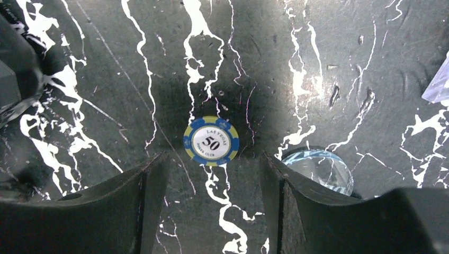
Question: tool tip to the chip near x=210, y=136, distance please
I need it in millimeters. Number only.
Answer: 17

